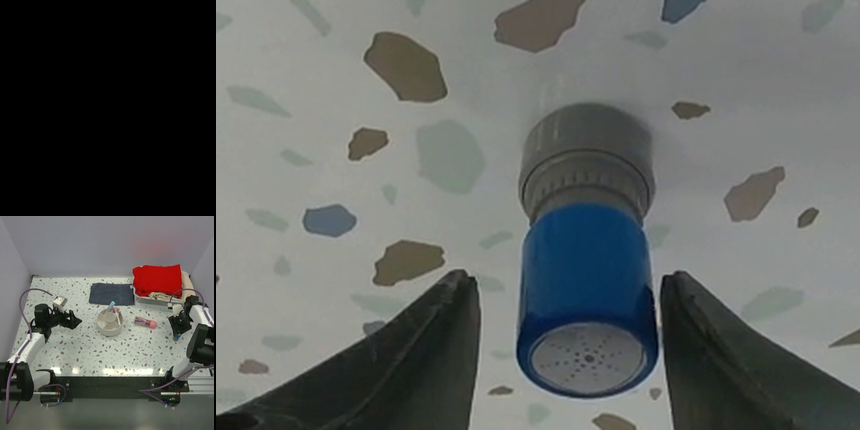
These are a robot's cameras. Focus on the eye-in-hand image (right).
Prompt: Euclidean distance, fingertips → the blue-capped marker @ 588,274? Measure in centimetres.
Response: 1.6

